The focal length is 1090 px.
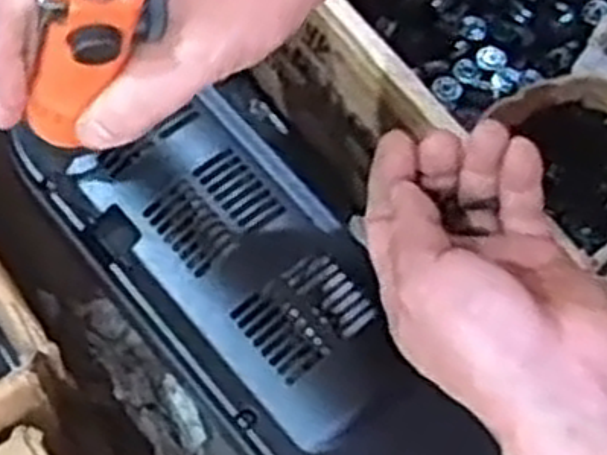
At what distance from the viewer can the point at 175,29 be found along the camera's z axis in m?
0.41

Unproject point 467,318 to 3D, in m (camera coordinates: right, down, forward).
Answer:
(0.067, 0.038, 0.486)

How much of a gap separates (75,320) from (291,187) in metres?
0.14

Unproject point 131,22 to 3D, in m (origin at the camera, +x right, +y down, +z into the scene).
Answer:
(-0.062, -0.074, 0.388)

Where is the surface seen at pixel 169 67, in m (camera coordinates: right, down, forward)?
(-0.052, -0.061, 0.416)

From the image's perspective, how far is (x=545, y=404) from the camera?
47.0 cm

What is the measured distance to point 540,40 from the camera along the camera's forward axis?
2.900 feet

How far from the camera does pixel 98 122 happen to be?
0.43m

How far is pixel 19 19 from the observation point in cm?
41.4

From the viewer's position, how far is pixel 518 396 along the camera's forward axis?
0.47 meters

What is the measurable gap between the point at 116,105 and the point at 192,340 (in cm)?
17.1

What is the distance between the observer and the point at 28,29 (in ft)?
1.36

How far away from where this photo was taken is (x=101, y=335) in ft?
1.99

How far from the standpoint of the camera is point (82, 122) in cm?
43.3

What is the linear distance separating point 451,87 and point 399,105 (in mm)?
174
